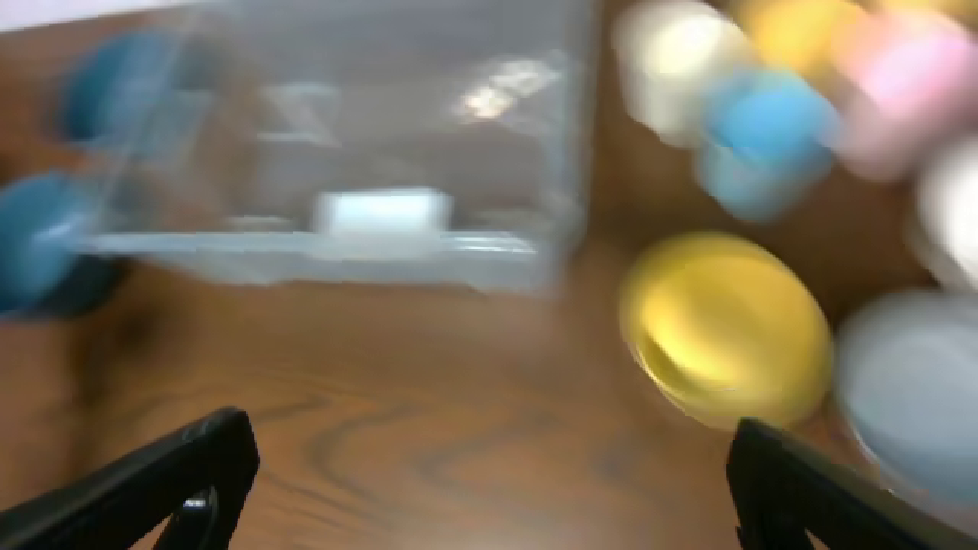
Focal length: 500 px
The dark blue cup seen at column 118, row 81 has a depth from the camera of 0.61 metres.
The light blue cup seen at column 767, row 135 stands 0.08 metres high.
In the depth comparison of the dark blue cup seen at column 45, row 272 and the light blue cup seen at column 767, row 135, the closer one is the light blue cup.
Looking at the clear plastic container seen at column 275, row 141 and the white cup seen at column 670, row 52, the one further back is the clear plastic container.
